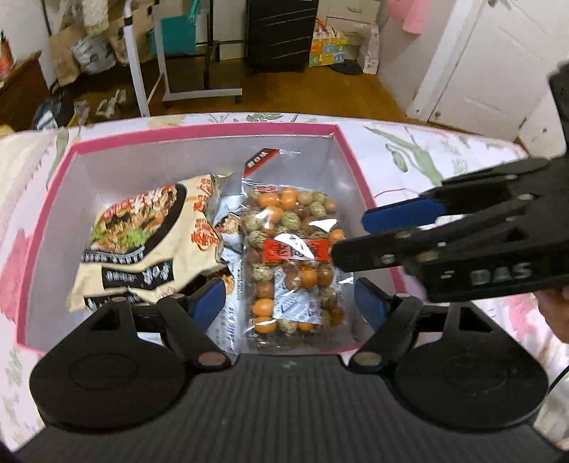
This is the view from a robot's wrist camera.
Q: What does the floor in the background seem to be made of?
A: The floor looks like it is made of brown wood.
Q: Are the camera and the spot at (490, 117) more than 100 in apart? Return a boolean.
A: false
Q: The black suitcase at (280, 32) is less than 80 in from camera, true? Return a boolean.
A: true
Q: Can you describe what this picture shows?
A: A black gripper is over an open box with a pink rim holding packaged items, on a table with a floral cover in a room with a brown floor.
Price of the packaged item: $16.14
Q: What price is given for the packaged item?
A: The price given is $16.14.
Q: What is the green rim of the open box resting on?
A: The rim is pink, not green; it's on a table.
